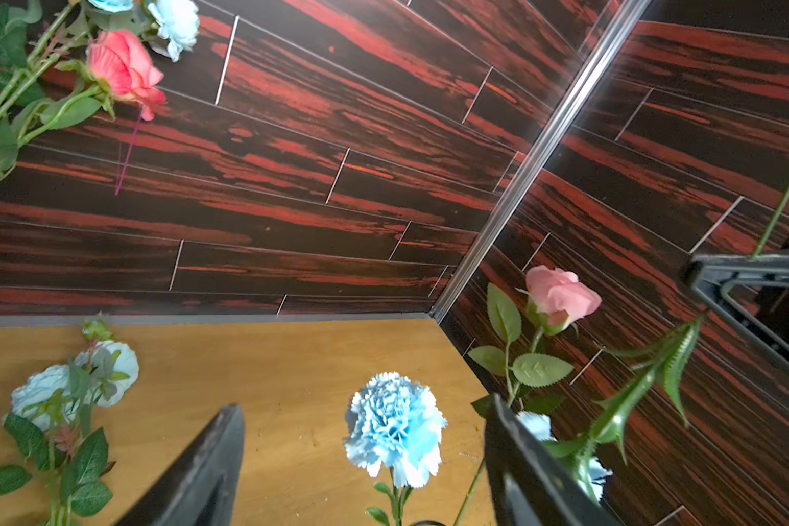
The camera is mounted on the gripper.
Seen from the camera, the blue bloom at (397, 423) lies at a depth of 22 cm.
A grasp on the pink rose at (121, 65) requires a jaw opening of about 5 cm.
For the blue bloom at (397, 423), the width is 6 cm.
